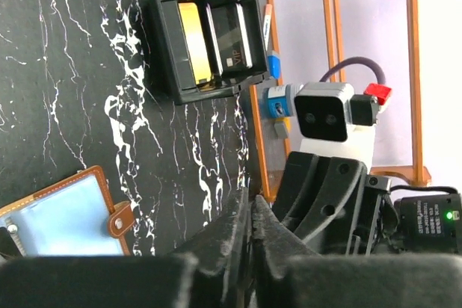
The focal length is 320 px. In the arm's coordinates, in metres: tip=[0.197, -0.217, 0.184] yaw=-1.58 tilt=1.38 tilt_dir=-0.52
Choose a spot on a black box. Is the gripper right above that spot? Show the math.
Black box: pixel (166, 52)
Spot straight below the gripper: (4, 199)
Error right in the image ≈ 0.123 m
Error up in the image ≈ 0.156 m
Image right, in the arm's axes = (cos(yaw), sin(yaw)) = (cos(-1.58), sin(-1.58)) = (-0.009, -1.000)
Image up, in the arm's axes = (-sin(yaw), cos(yaw)) = (1.000, -0.009)
Move = error right · image right + error up · image up = 0.123 · (-0.009, -1.000) + 0.156 · (1.000, -0.009) = (0.155, -0.124) m
Target = tip + move = (0.197, -0.217) + (0.155, -0.124) = (0.352, -0.341) m
Distance to move = √(0.155² + (-0.124)²) = 0.198 m
Lined up (within 0.02 m)? 0.198 ≥ 0.02, so no
